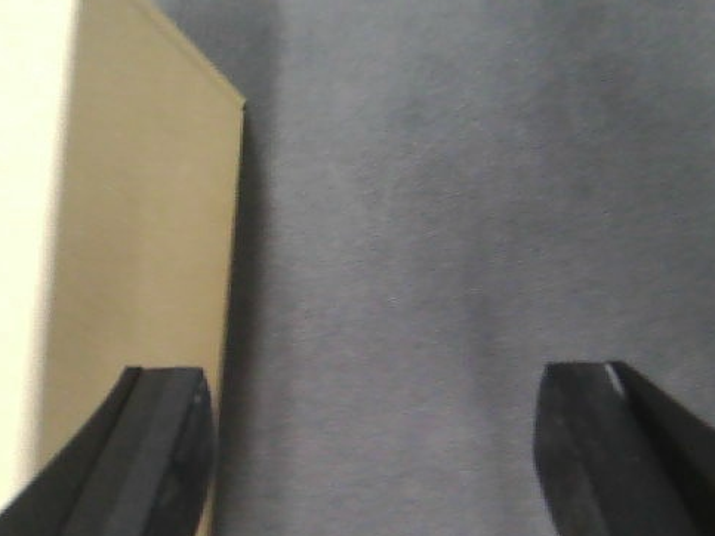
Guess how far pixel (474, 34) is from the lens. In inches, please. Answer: Roughly 13.3 in from the viewpoint.
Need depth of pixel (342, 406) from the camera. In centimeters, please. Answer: The camera is 33.1 cm from pixel (342, 406).
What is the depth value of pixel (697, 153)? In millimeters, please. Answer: Looks like 317 mm.
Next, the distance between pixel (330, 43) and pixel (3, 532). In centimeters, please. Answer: They're about 30.5 cm apart.
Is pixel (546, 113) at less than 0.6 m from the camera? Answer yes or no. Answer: yes
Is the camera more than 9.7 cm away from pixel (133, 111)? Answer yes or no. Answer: yes
